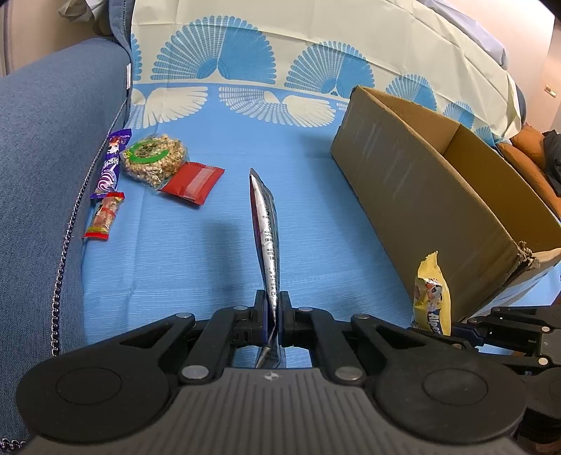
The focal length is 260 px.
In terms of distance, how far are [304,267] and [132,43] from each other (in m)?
0.550

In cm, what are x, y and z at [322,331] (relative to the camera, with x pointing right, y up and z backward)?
(1.7, -3.4, -8.5)

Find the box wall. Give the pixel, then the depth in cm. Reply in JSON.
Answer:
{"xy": [420, 195], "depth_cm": 23.8}

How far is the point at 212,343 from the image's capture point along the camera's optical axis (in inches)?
3.04

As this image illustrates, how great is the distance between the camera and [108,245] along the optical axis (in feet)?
0.746

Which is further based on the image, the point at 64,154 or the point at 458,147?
the point at 458,147

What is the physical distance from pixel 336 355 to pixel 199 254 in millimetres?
195

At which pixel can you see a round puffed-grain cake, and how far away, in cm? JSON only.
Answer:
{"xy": [154, 161], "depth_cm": 28.8}

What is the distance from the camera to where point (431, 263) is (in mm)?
159

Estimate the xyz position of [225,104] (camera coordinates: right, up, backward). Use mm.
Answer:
(-103, 274, -502)

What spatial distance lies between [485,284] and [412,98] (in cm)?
75.5

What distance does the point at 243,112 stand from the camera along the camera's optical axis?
1.610 ft

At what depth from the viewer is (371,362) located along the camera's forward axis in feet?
0.239

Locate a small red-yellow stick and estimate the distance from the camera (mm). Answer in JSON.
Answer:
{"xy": [105, 217], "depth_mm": 237}

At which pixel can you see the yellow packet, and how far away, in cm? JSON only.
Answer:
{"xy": [431, 294], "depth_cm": 15.3}

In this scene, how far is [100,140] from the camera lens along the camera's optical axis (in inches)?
10.88

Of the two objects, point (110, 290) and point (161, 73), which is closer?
point (110, 290)

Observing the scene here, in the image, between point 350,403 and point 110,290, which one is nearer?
point 350,403

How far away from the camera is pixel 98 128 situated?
26.2cm

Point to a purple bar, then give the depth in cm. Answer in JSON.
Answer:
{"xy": [110, 164], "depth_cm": 27.4}

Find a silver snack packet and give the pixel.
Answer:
[265, 224]

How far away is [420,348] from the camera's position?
64mm

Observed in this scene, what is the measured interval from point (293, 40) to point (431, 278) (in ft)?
1.950
